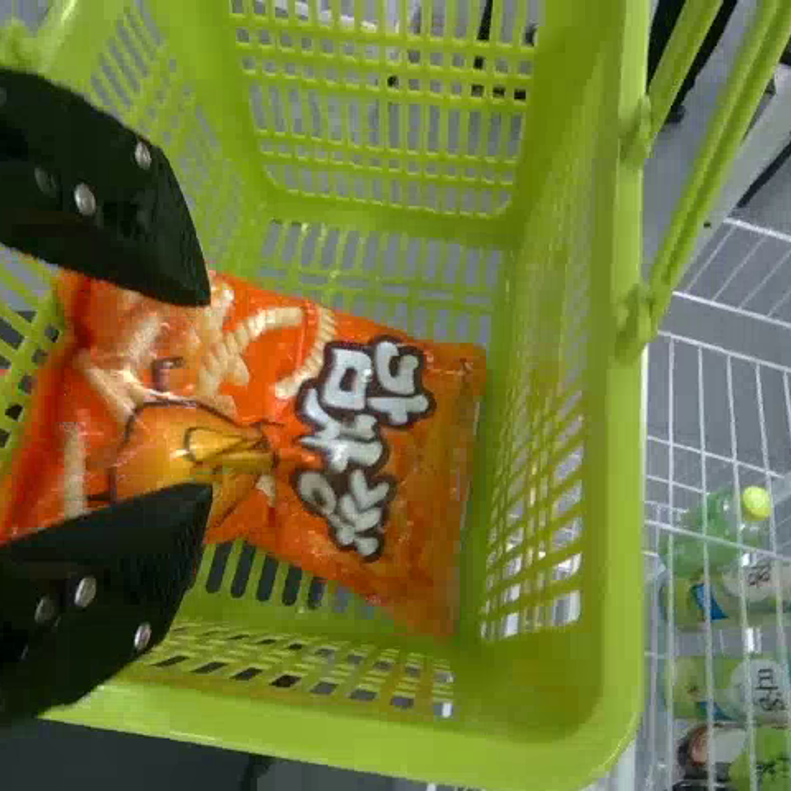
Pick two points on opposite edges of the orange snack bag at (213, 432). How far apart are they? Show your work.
Actual size ≈ 20.2 cm
Endpoints: (33, 398), (467, 481)
Size in the image = √((467 − 33)² + (481 − 398)²) = 442 px
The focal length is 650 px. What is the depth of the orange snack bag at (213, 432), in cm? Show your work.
Distance = focal length × actual size / size in the image = 650 × 20.2 / 442 = 29.7 cm
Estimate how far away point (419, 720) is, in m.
0.16
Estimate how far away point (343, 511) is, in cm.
31.0
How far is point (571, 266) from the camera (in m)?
0.26
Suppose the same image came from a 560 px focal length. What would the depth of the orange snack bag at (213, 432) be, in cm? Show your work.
Distance = focal length × actual size / size in the image = 560 × 20.2 / 442 = 25.6 cm
